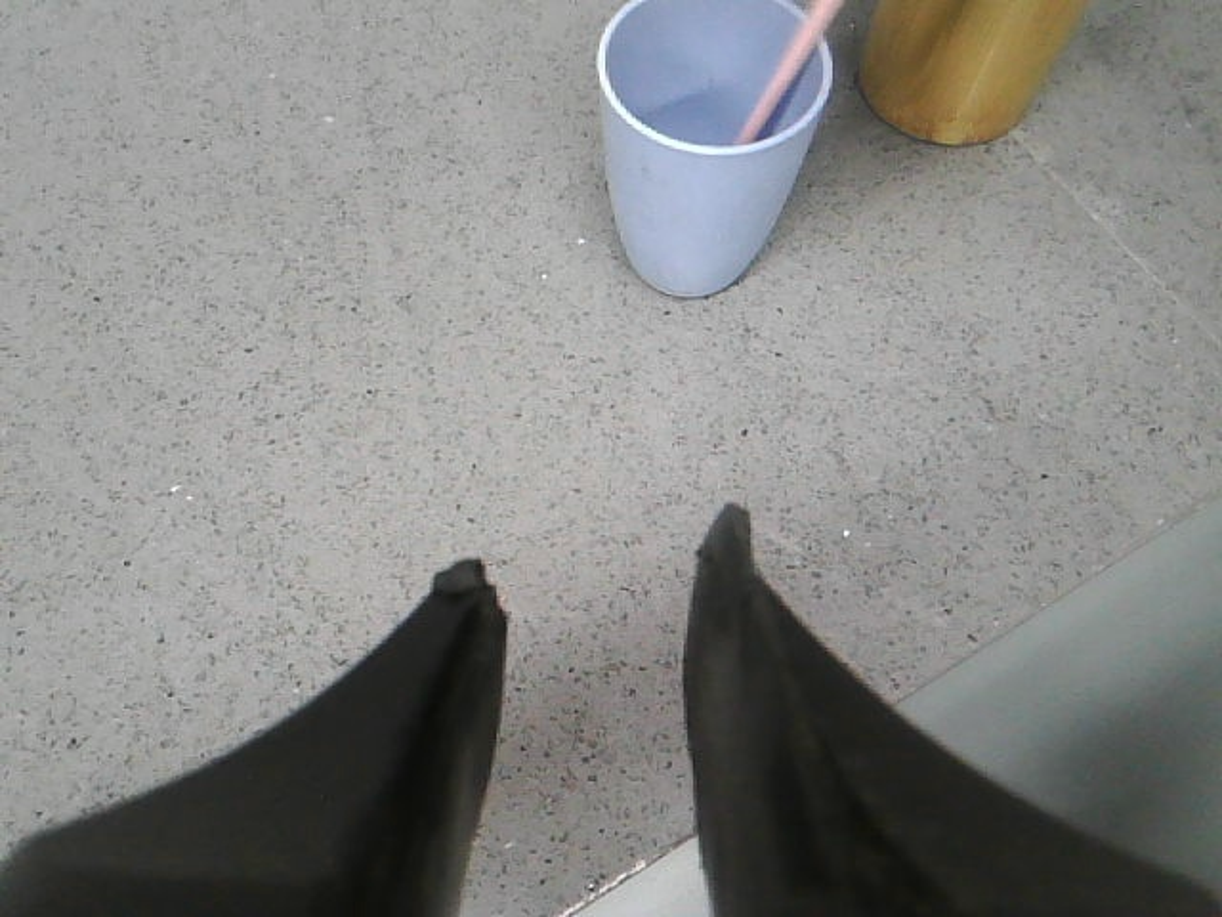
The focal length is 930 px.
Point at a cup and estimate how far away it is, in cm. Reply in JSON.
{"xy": [684, 65], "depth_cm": 35.5}
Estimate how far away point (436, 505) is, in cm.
35.6
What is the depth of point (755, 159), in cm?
30.0
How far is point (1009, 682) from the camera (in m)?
0.327
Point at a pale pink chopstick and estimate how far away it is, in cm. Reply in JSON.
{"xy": [778, 85], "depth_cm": 31.7}
